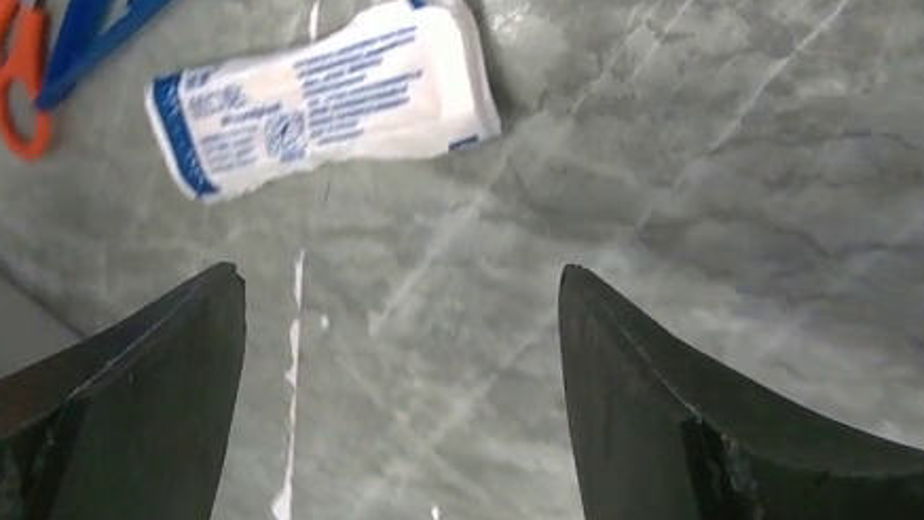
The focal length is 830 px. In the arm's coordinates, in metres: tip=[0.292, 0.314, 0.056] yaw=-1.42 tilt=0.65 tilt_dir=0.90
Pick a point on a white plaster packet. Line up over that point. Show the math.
White plaster packet: at (394, 87)
Spot straight below the gripper: (481, 207)
Offset right in the image ≈ -0.014 m
Offset up in the image ≈ 0.027 m
Image right, in the arm's axes = (cos(yaw), sin(yaw)) = (cos(-1.42), sin(-1.42)) = (0.150, -0.989)
Image up, in the arm's axes = (-sin(yaw), cos(yaw)) = (0.989, 0.150)
Move = offset right · image right + offset up · image up = -0.014 · (0.150, -0.989) + 0.027 · (0.989, 0.150) = (0.025, 0.018) m
New position = tip + move = (0.292, 0.314) + (0.025, 0.018) = (0.317, 0.332) m
Distance to move = √(0.025² + 0.018²) = 0.031 m
Already lined up (within 0.02 m)? 0.031 ≥ 0.02, so no
